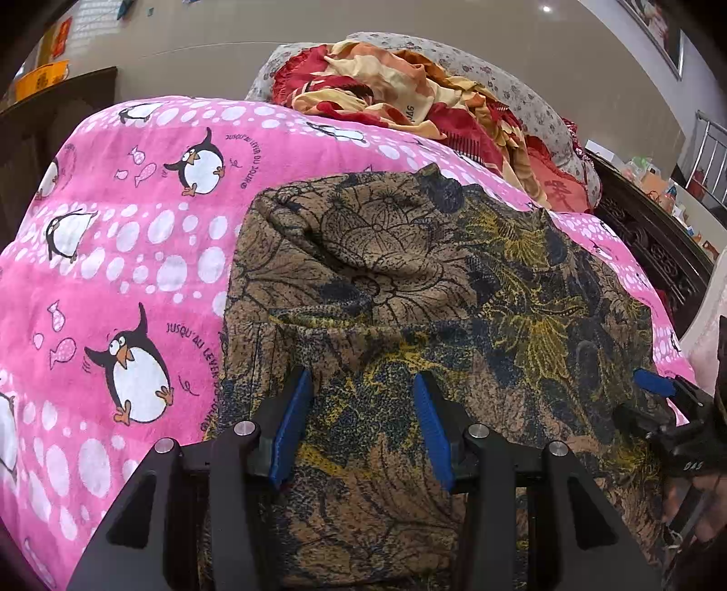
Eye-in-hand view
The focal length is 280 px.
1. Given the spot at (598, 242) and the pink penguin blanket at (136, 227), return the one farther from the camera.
The spot at (598, 242).
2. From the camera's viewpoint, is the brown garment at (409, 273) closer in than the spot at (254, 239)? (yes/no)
No.
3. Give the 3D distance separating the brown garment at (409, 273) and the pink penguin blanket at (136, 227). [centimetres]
About 16.8 cm.
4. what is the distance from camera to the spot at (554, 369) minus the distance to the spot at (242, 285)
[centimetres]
About 2.1 cm.
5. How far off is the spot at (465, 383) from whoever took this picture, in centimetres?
About 12.2 cm.
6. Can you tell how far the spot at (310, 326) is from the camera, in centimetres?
About 11.5 cm.
